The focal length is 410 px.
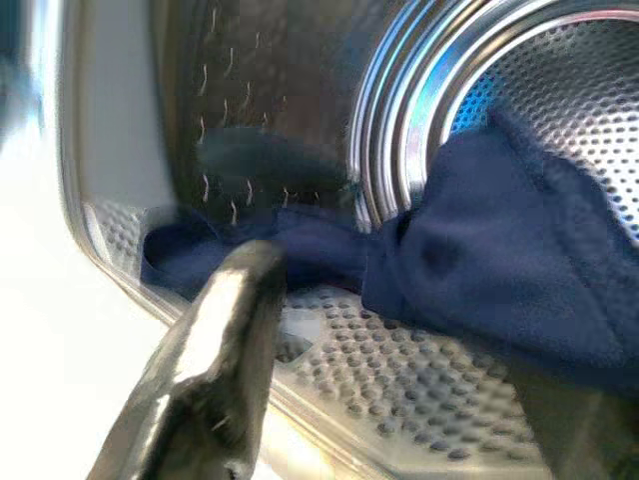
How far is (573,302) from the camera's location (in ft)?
0.233

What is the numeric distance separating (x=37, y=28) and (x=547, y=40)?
0.575 metres

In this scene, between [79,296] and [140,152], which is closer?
[79,296]

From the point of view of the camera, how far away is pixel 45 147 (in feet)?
0.890

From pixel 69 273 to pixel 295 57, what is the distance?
381 mm

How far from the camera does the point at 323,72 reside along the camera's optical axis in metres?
0.553

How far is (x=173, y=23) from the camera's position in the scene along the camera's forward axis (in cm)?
33.2

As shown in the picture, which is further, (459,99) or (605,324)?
(459,99)

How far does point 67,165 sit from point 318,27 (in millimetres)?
369

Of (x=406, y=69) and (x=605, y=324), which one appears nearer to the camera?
(x=605, y=324)

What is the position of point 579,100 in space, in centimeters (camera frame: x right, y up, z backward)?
(33.6, 17.7, -52.1)

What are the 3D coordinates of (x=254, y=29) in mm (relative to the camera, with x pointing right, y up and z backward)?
(-74, 223, -431)

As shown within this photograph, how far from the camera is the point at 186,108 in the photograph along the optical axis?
0.382m

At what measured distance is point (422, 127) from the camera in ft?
2.048

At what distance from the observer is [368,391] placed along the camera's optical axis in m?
0.134

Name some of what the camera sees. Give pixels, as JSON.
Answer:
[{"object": "navy cloth", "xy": [500, 260]}]

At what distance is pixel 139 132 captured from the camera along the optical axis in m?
0.302

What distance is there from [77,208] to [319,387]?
194mm
